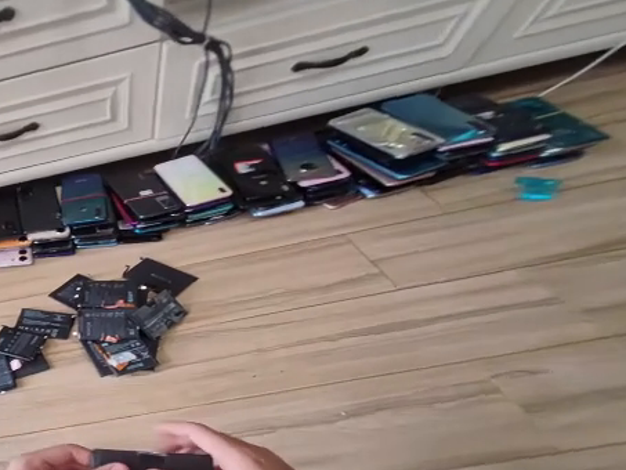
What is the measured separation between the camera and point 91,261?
2.347 feet

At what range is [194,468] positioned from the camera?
0.31 meters

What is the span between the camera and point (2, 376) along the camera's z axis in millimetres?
494

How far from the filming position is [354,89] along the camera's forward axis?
3.206 feet

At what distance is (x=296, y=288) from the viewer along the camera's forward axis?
2.537 feet

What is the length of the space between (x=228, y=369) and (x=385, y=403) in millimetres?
186

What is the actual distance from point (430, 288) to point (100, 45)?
64.6cm

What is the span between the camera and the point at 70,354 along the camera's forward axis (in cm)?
56.0

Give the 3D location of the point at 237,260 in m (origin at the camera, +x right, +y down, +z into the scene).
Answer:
(-0.088, 0.038, 0.789)

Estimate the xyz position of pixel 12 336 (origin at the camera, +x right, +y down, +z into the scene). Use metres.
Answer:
(-0.370, 0.165, 0.541)

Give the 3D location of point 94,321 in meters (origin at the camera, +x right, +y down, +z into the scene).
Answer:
(-0.250, 0.135, 0.583)

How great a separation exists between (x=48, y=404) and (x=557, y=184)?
0.89 meters

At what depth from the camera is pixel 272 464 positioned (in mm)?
322

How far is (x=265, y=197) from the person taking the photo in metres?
0.85

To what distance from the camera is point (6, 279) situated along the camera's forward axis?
64.0 centimetres

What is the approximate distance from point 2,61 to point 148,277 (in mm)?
451
